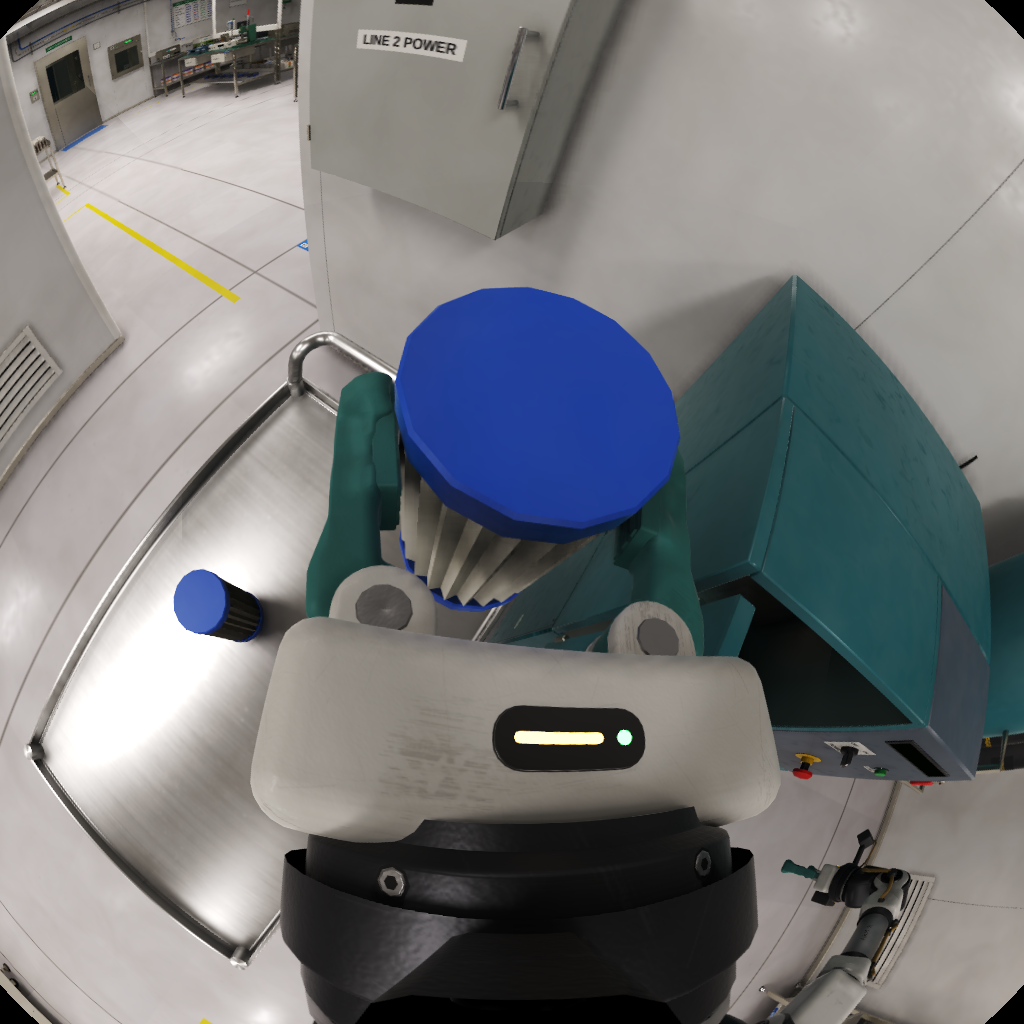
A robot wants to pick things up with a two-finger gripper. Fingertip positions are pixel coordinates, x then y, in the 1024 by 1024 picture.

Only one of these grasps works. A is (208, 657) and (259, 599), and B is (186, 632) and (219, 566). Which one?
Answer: B

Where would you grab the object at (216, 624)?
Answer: [[202, 644], [223, 567]]

